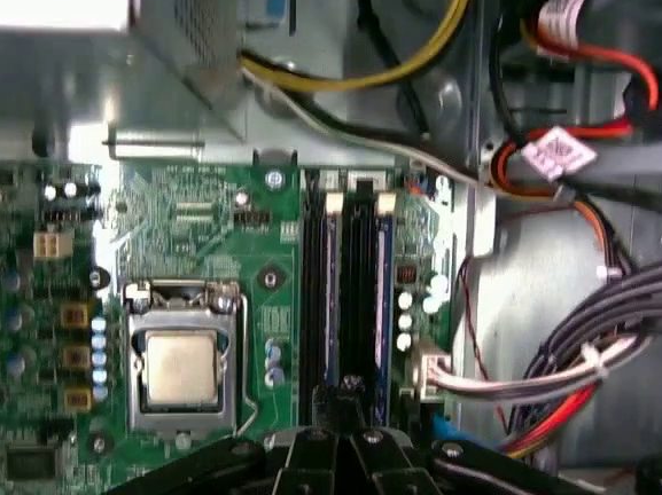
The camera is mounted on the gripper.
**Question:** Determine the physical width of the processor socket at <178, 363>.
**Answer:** around 3.3 cm

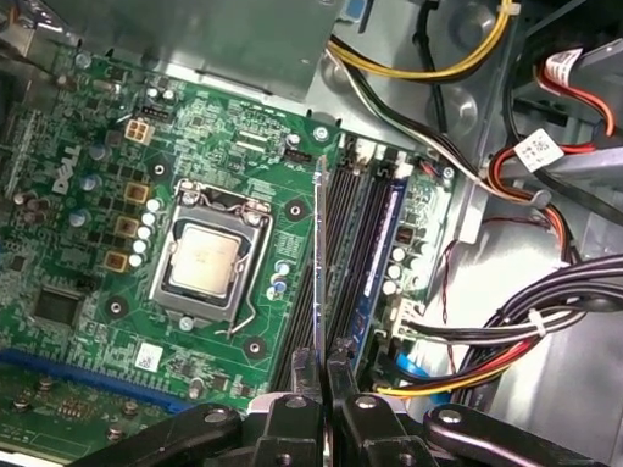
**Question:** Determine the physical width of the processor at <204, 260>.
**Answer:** around 3.2 cm

